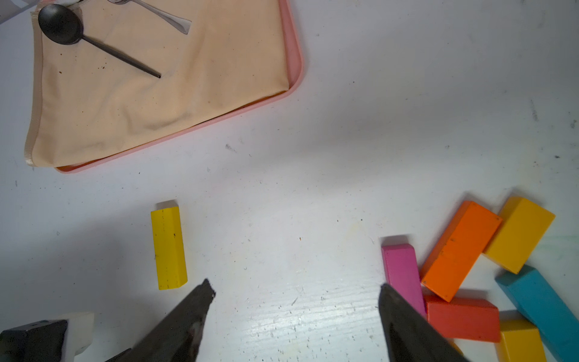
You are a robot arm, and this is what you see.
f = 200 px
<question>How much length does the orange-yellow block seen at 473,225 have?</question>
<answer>roughly 3.5 inches</answer>
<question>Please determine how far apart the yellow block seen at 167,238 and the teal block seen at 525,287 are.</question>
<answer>roughly 14.4 inches</answer>
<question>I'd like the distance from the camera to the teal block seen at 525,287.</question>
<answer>roughly 7.1 inches</answer>
